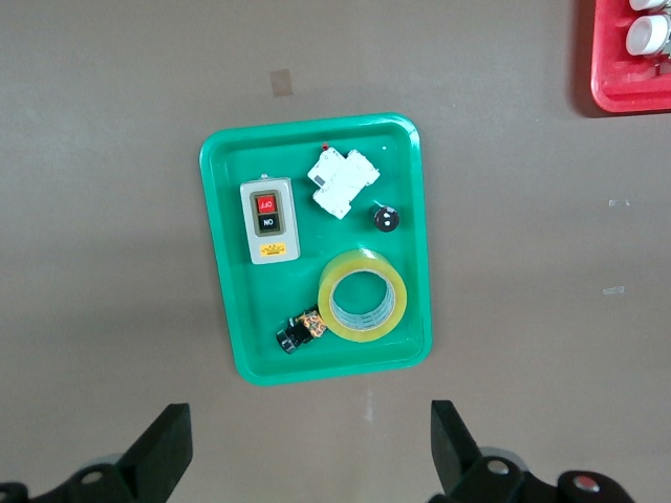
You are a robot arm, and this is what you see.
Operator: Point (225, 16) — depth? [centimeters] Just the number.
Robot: 46
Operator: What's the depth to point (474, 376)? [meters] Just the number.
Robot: 0.59
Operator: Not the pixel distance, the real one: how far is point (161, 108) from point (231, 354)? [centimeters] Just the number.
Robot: 33
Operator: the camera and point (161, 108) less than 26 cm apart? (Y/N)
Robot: N
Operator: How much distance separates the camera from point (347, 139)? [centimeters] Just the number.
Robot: 50
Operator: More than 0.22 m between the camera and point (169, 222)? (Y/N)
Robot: Y
